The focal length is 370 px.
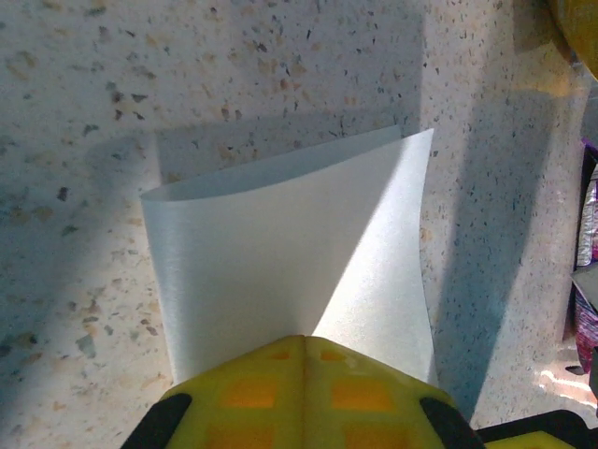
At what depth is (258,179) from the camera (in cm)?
8.5

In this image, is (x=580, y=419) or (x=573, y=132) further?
(x=573, y=132)

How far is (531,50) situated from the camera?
0.646 ft

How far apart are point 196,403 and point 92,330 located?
24mm

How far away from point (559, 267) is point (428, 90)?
184 millimetres

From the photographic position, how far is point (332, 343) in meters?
0.085

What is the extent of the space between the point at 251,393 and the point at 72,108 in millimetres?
60

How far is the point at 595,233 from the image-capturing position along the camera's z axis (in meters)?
0.250

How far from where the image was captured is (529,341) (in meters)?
0.210

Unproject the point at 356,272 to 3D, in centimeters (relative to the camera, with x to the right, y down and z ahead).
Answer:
(1.6, 1.4, 10.4)

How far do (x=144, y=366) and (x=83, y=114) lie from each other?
4.9 centimetres

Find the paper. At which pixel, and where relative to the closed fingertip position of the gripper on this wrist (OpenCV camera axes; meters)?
(280, 253), offset (-0.006, -0.027, -0.006)

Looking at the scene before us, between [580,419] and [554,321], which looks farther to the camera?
[554,321]

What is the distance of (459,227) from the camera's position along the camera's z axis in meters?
0.152

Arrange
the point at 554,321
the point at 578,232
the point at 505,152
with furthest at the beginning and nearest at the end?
the point at 578,232 > the point at 554,321 > the point at 505,152

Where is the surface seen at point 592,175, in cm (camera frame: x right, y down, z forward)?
(21.3, -3.5, 26.0)

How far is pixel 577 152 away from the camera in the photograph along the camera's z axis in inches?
10.25

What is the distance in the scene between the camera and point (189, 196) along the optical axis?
7.6cm

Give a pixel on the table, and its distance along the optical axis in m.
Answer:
(84,103), 0.064 m
